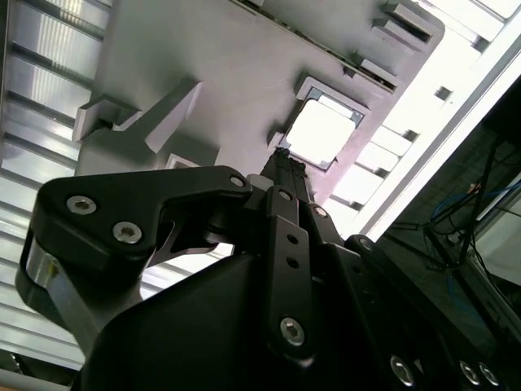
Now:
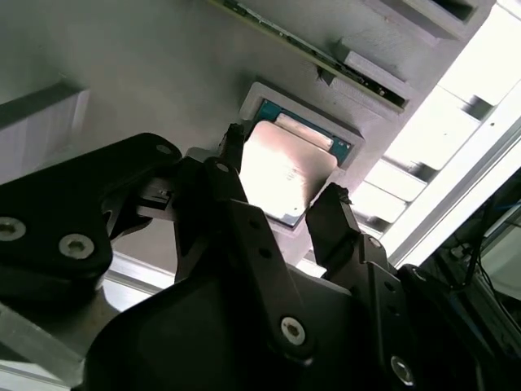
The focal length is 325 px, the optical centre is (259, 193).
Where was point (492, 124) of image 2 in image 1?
[451, 102]
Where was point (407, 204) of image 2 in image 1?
[399, 157]
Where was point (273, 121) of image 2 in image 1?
[317, 100]
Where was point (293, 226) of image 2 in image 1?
[326, 170]
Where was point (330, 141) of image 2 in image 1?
[351, 112]
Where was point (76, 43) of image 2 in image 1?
[199, 54]
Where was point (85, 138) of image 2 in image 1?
[194, 113]
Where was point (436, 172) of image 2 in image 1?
[417, 135]
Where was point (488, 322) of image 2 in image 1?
[480, 295]
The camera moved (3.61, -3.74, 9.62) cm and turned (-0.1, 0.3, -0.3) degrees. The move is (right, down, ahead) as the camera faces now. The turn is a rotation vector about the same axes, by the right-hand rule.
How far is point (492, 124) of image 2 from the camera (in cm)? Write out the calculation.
Same point in image 1: (451, 102)
Lens distortion: small
Corrected for the turn = (451, 102) rotated by (0.1, -0.3, 0.3) degrees = (449, 103)
Disparity in x = 449 - 492 = -43 px
Pixels from centre = 449 - 259 = 190 px
Depth = (focal length * move right - pixels from centre * move ahead) / disparity = (325 * 3.61 - 190 * 9.62) / (-43) = (1173.25 - 1827.8) / (-43) = -654.55 / (-43) = 15.2 cm
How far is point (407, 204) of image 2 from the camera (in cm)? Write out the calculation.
Same point in image 1: (399, 157)
Lens distortion: small
Corrected for the turn = (399, 157) rotated by (0.1, -0.3, 0.3) degrees = (397, 157)
Disparity in y = 157 - 204 = -47 px
Pixels from centre = 157 - 193 = -36 px
Depth = (focal length * move down - pixels from centre * move ahead) / disparity = (325 * (-3.74) - (-36) * 9.62) / (-47) = (-1215.5 - (-346.32)) / (-47) = -869.18 / (-47) = 18.5 cm
